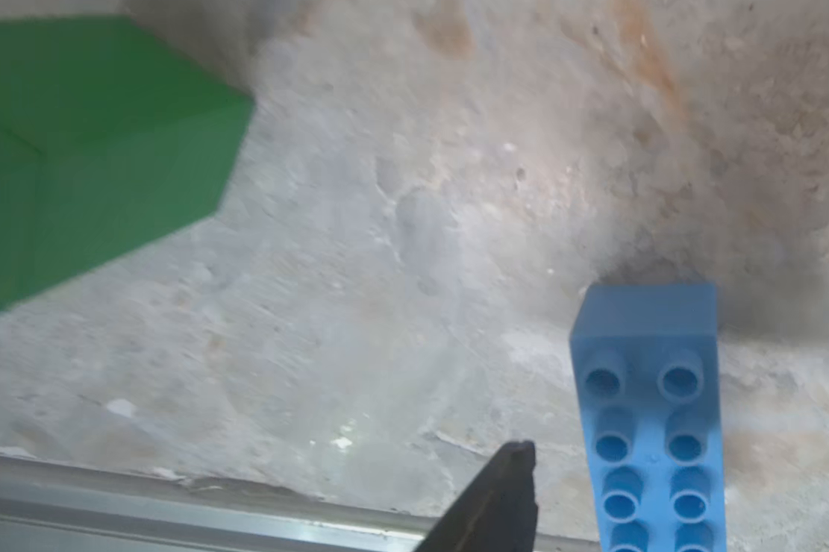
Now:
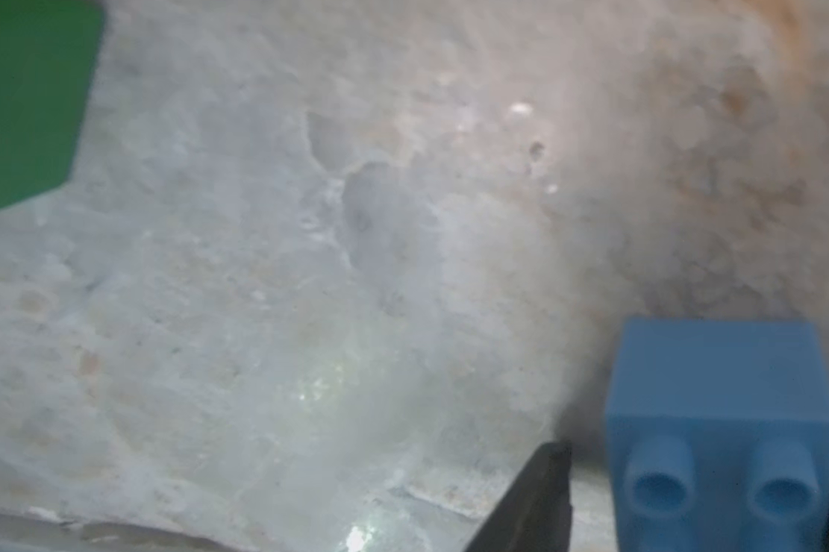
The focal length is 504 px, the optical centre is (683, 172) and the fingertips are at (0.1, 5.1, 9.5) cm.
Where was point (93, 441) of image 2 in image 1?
[209, 406]
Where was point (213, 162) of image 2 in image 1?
[313, 193]
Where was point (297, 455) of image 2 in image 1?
[356, 409]
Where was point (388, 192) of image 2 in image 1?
[425, 207]
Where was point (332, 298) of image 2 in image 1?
[386, 283]
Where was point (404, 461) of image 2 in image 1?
[434, 410]
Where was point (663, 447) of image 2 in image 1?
[606, 356]
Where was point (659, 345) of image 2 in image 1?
[605, 299]
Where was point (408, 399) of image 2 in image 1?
[438, 358]
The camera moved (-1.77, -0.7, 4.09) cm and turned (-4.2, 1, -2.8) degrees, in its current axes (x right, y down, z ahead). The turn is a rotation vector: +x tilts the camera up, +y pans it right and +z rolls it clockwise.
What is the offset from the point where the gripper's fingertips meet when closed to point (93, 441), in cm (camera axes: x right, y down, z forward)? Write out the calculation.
In image 1: (209, 406)
Lens distortion: small
Without the rotation = (209, 406) rotated by (4.2, -1, 2.8) degrees = (196, 343)
Disparity in x = 196 - 93 = 103 px
Pixels from centre = 196 - 683 = -487 px
Depth = (focal length * move right - pixels from centre * move ahead) / disparity = (504 * (-1.77) - (-487) * 4.09) / 103 = (-892.08 - (-1991.83)) / 103 = 1099.75 / 103 = 10.7 cm
Right of the camera ~ -12.6 cm
Down from the camera ~ 5.3 cm
From the fingertips = (right, down, depth) - fingertips = (-12.6, 5.3, 10.7) - (0.1, 5.1, 9.5) = (-12.7, 0.2, 1.2) cm
Would the fingertips close on that exact spot? no
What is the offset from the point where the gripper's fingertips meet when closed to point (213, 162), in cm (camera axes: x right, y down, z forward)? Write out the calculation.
In image 1: (313, 193)
Lens distortion: small
Without the rotation = (313, 193) rotated by (4.2, -1, 2.8) degrees = (299, 138)
Disparity in x = 299 - 213 = 86 px
Pixels from centre = 299 - 683 = -384 px
Depth = (focal length * move right - pixels from centre * move ahead) / disparity = (504 * (-1.77) - (-384) * 4.09) / 86 = (-892.08 - (-1570.56)) / 86 = 678.48 / 86 = 7.9 cm
Right of the camera = (x - centre x) * depth / focal length = (213 - 683) * 7.9 / 504 = -7.4 cm
Down from the camera = (y - centre y) * depth / focal length = (162 - 172) * 7.9 / 504 = -0.2 cm
From the fingertips = (right, down, depth) - fingertips = (-7.4, -0.2, 7.9) - (0.1, 5.1, 9.5) = (-7.5, -5.3, -1.6) cm
Would the fingertips close on that exact spot? no
